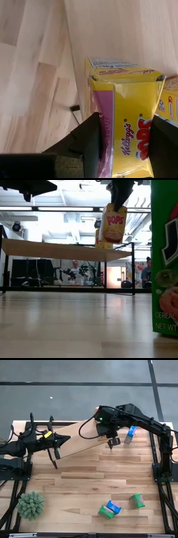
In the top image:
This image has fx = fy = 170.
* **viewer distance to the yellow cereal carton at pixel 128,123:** 8.6 centimeters
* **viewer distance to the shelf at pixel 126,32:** 23.7 centimeters
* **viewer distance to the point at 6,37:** 33.5 centimeters
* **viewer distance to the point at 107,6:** 22.5 centimeters
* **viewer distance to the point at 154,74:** 8.6 centimeters
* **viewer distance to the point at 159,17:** 24.7 centimeters
